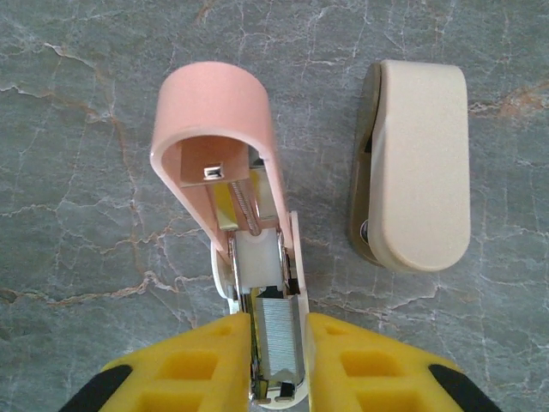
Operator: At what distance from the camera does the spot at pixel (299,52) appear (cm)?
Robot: 12.7 centimetres
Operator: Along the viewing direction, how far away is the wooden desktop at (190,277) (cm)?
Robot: not in view
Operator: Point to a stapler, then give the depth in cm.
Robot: (214,112), 5.4 centimetres
